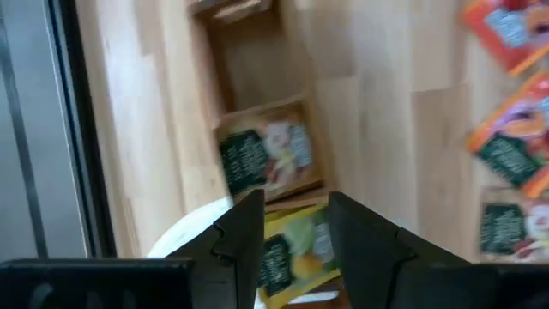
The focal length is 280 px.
**Question:** As seen from the camera, a string stretched from the gripper to the orange packet at 508,142 would run in which direction, right or left?
**Answer:** right

**Question:** To slide the orange packet at 508,142 to the horizontal centre of the photo, which way should it move, right or left?
**Answer:** left

